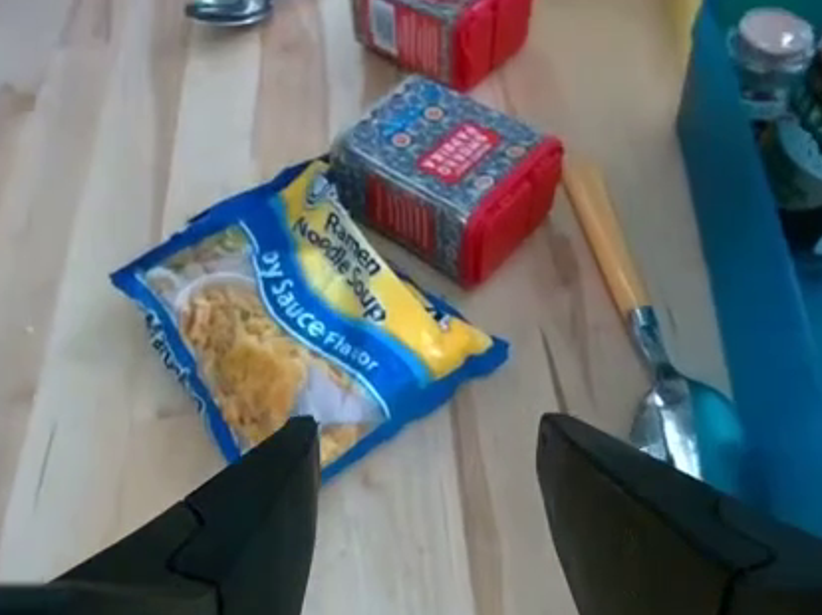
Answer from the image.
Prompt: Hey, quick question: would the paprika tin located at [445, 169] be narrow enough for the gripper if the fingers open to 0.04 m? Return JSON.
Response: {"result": false}

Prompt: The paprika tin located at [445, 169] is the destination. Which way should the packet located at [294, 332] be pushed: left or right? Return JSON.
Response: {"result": "right"}

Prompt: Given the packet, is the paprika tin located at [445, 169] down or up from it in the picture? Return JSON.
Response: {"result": "up"}

